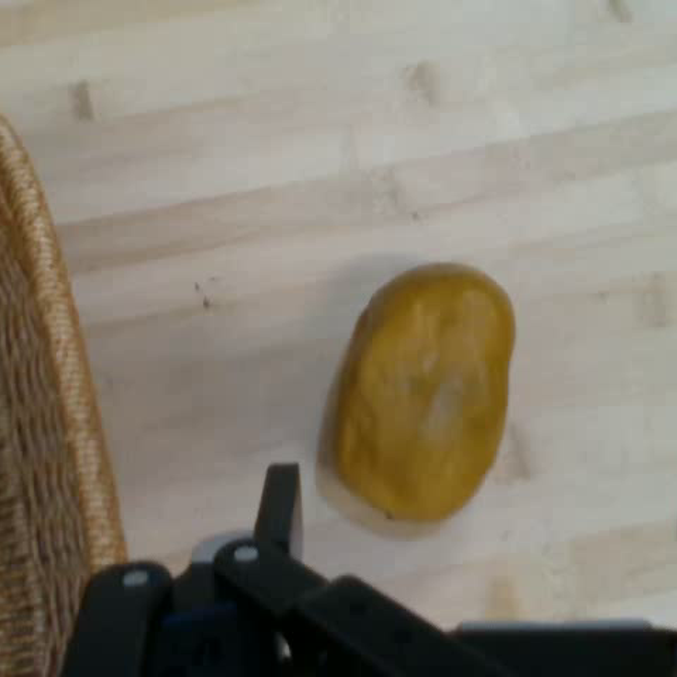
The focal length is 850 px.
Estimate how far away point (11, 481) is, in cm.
32.2
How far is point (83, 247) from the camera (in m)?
0.36
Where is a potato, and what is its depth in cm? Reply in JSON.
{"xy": [423, 389], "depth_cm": 28.5}
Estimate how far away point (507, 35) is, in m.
0.40
